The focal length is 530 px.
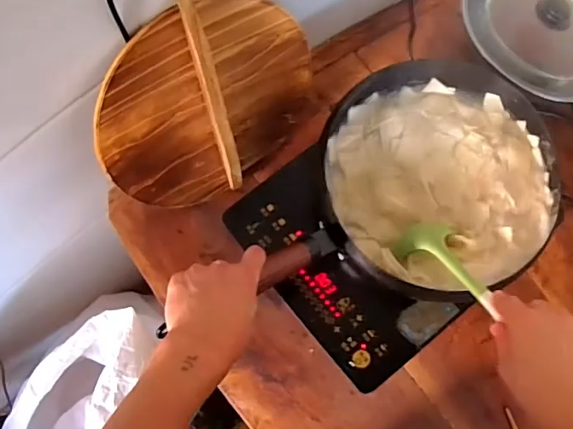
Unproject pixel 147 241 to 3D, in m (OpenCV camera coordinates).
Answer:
(-0.197, 0.036, 0.724)

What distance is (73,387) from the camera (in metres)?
1.01

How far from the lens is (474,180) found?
2.063ft

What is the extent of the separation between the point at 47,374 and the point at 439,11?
0.83 metres

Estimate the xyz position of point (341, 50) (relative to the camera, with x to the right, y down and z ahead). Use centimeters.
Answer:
(7.6, -24.8, 76.7)

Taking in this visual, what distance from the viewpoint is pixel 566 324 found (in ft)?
1.12

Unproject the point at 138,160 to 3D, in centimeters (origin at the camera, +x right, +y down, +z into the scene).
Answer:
(-17.2, -6.3, 58.8)

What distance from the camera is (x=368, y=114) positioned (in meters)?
0.66

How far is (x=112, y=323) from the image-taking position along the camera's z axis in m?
0.72

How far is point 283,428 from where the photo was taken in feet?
2.15

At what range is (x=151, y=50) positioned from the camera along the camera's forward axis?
0.51 metres

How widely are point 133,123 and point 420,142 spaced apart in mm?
350

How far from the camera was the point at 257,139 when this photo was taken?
0.68m

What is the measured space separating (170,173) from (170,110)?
3.66 inches

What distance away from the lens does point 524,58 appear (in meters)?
0.67
